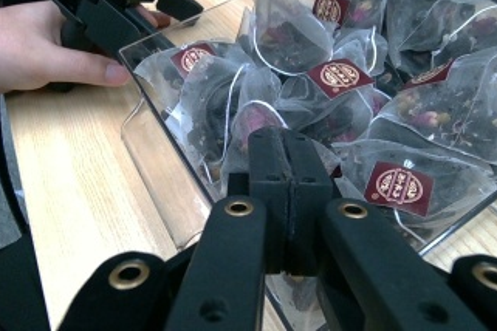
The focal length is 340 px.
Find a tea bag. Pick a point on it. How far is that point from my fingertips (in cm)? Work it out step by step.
Where the fingertips would meet: pixel (275, 164), depth ≈ 11.2 cm
Tea bag: pixel (291, 36), depth ≈ 14.8 cm
Ahead = object depth - fingertip depth = 14.8 - 11.2 = 3.6 cm
Right of the fingertips ≈ 1.0 cm
Down from the fingertips ≈ -5.4 cm
Total distance = sqrt(ahead^2 + right^2 + down^2) = sqrt(3.6^2 + 1.0^2 + (-5.4)^2) = 6.6 cm
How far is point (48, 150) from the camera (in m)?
0.256
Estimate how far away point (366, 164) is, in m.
0.124
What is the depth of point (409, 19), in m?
0.154
